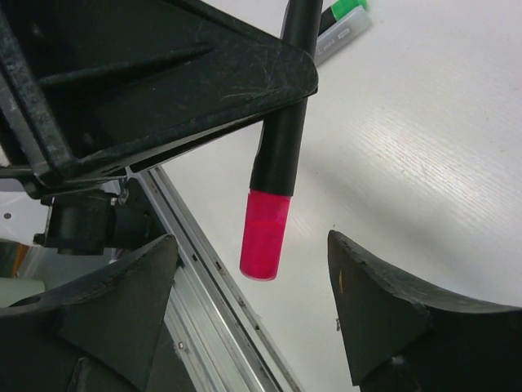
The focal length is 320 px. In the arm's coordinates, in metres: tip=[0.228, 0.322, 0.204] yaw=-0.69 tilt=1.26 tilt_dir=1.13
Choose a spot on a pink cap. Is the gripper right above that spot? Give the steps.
Pink cap: at (267, 208)
Spot straight below the gripper: (251, 240)
Error right in the picture ~ 0.029 m
Error up in the picture ~ 0.004 m
Picture right, in the arm's axes = (cos(yaw), sin(yaw)) = (cos(-0.69), sin(-0.69)) = (0.771, -0.637)
Picture up, in the arm's axes = (-sin(yaw), cos(yaw)) = (0.637, 0.771)
Move = error right * picture right + error up * picture up = 0.029 * (0.771, -0.637) + 0.004 * (0.637, 0.771) = (0.025, -0.015) m
Target = tip + move = (0.228, 0.322) + (0.025, -0.015) = (0.253, 0.307) m
Length of the move = sqrt(0.025**2 + (-0.015)**2) = 0.029 m
Lined up (within 0.02 m)? 0.029 >= 0.02, so no
